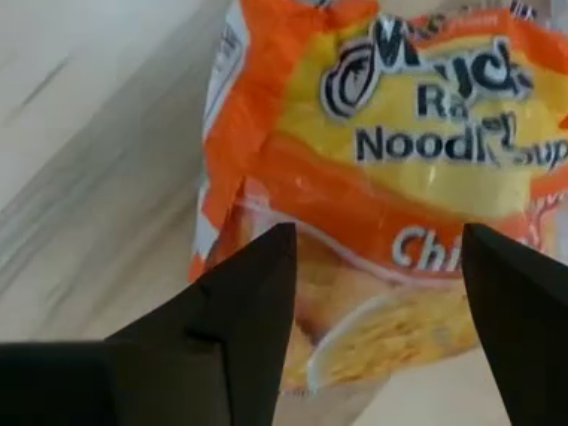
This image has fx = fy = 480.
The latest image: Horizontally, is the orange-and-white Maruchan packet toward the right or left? right
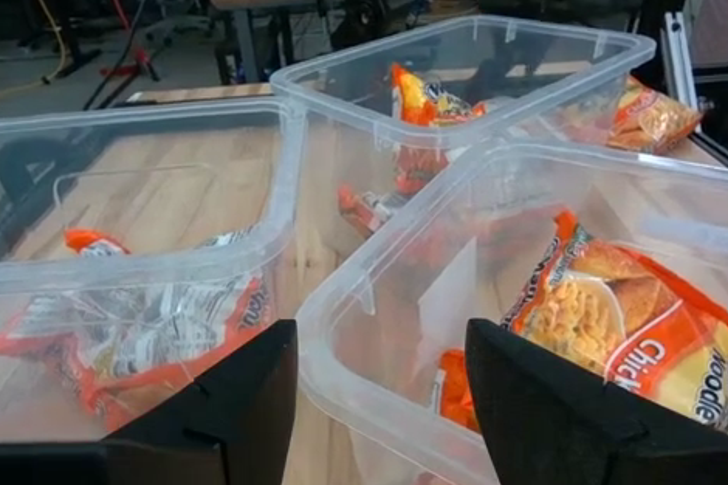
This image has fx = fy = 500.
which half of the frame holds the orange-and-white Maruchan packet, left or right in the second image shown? right
